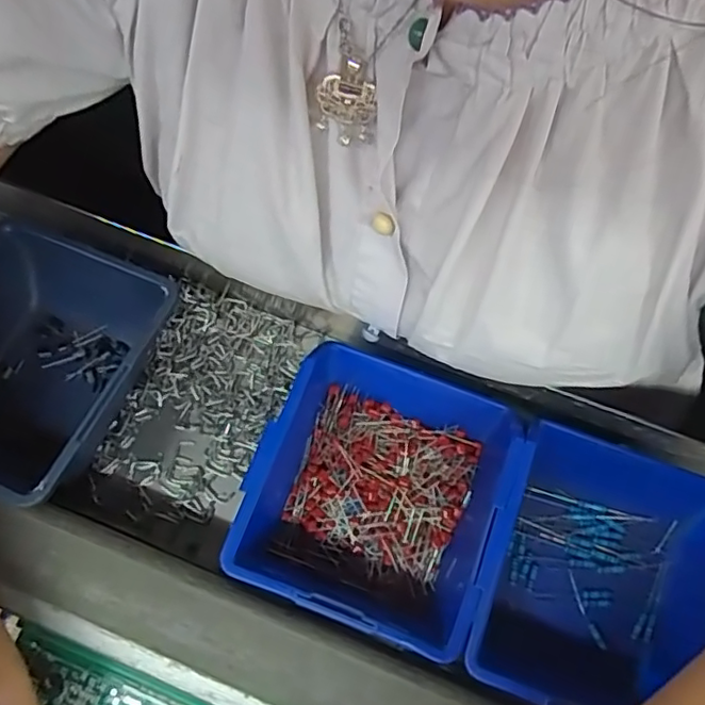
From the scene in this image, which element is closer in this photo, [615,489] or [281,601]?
[281,601]

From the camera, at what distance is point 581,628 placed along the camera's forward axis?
34.3 centimetres

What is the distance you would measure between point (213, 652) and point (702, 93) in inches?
11.20

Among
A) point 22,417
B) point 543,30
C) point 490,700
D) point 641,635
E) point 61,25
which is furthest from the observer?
point 22,417

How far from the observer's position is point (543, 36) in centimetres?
18.6

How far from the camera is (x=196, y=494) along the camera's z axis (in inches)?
14.38

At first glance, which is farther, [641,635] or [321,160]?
[641,635]

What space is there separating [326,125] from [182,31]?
62 millimetres

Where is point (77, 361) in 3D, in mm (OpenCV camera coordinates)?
(-166, 5, 380)

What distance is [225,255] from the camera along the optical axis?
31.2 centimetres

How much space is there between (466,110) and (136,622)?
259 mm

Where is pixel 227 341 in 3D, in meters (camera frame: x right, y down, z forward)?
(-0.078, -0.007, 0.393)

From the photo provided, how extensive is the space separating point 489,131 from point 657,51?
0.174ft

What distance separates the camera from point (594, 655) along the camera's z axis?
337mm

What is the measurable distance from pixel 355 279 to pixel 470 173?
84 millimetres

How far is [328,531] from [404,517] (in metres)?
0.043

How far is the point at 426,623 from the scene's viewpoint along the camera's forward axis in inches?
12.69

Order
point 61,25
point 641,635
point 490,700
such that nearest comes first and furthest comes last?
1. point 61,25
2. point 490,700
3. point 641,635

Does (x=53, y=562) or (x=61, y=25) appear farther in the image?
(x=53, y=562)

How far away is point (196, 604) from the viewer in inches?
11.47

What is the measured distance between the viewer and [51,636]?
0.972 feet

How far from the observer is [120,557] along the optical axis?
299 mm

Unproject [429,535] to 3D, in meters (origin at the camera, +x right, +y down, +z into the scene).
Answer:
(0.042, 0.100, 0.346)
